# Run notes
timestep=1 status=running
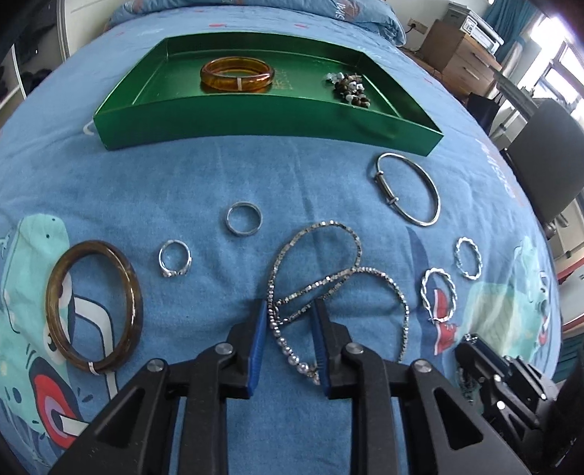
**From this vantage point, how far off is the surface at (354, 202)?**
Roughly 5.7in.

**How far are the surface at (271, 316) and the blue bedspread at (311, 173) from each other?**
Just about 3.7in.

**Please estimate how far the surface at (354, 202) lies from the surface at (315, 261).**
My estimate is 2.0in.

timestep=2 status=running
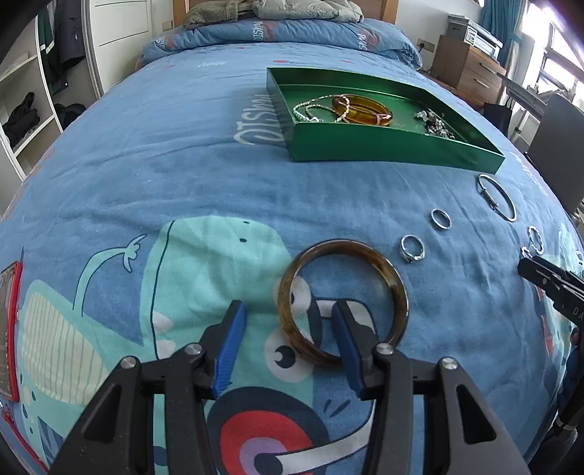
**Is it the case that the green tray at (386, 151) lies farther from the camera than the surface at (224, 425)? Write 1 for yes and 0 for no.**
1

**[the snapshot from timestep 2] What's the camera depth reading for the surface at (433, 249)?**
Looks like 5.5in.

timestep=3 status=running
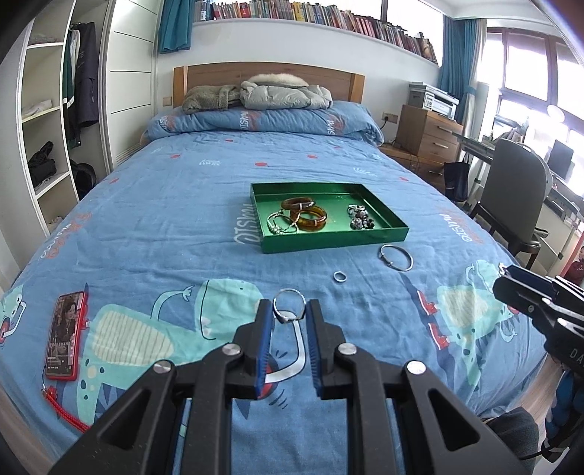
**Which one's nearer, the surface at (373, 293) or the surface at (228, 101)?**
The surface at (373, 293) is nearer the lens.

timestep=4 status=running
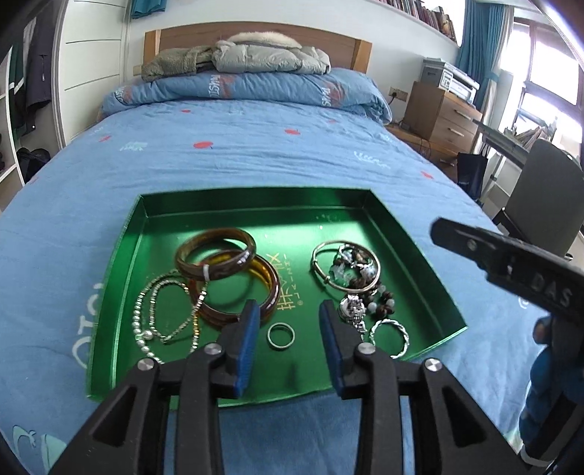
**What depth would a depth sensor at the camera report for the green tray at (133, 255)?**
Around 7.5in.

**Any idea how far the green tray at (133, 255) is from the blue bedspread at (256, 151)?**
About 12.4in, straight-line.

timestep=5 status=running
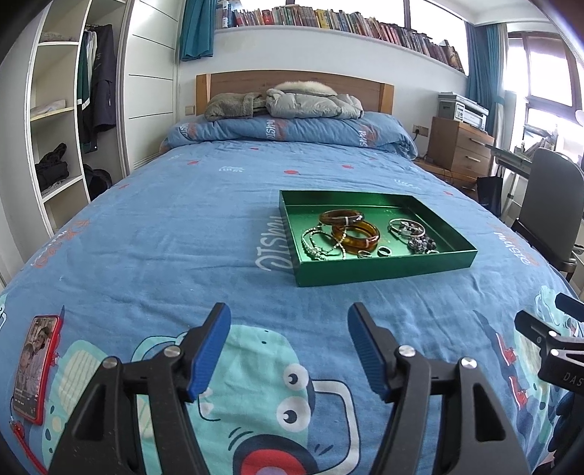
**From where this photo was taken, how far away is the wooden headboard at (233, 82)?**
Roughly 56.1in from the viewpoint.

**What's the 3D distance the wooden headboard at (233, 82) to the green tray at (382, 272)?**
Close to 70.4in.

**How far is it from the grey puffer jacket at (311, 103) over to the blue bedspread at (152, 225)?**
Roughly 45.3in.

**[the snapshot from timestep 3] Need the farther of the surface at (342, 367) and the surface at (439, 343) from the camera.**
The surface at (439, 343) is farther.

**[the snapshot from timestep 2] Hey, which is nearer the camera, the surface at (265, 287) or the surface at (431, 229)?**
The closer one is the surface at (265, 287).

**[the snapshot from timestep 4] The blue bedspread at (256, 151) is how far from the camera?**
The depth is 16.7in.

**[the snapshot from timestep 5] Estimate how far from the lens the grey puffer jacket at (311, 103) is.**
Roughly 45.3in from the viewpoint.

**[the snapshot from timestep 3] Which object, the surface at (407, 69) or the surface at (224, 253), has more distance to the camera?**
I'd go with the surface at (407, 69).

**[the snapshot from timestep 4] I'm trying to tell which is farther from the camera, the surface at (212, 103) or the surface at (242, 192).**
My answer is the surface at (212, 103).

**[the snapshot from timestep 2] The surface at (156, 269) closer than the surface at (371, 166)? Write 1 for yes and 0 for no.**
1

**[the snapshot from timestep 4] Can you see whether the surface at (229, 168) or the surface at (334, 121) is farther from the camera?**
The surface at (334, 121) sits farther back.

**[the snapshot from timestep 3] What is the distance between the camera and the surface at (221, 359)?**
2.8in or so.

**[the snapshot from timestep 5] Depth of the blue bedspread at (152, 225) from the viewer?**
It's 14.1in away.

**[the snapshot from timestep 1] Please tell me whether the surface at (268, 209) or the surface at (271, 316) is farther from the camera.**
The surface at (268, 209) is farther.

